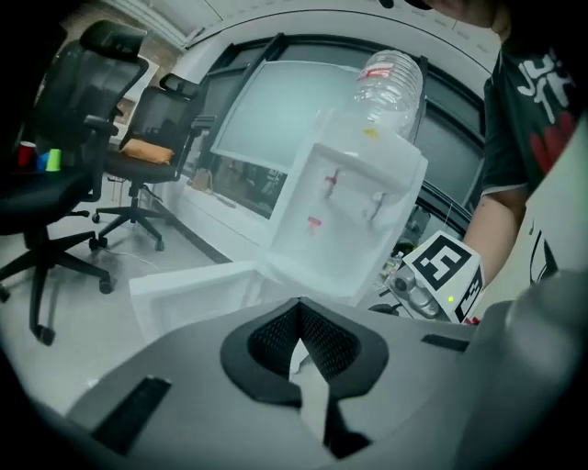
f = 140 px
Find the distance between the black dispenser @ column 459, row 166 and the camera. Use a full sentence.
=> I don't see any black dispenser in this image.
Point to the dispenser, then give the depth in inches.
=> column 349, row 220, 12.8 inches
